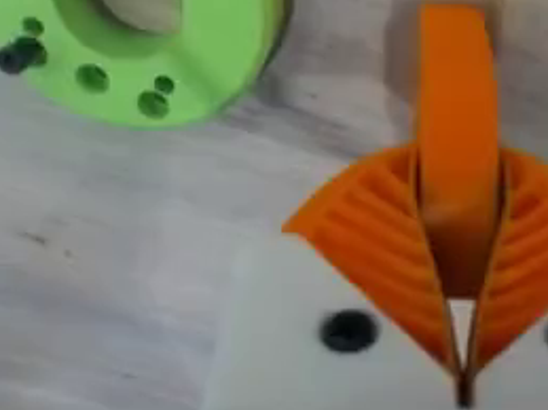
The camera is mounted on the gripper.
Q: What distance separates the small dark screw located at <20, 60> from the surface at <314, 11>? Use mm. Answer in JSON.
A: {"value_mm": 86}
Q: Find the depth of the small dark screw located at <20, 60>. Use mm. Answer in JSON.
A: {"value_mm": 242}
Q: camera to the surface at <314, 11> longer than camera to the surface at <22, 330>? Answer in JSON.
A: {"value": false}
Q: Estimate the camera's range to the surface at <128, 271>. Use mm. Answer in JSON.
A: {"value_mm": 323}
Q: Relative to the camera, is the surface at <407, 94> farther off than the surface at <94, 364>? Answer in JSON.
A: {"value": false}
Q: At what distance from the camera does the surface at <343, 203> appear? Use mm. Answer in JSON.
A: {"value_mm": 176}
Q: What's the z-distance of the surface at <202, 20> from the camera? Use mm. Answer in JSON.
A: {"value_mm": 229}
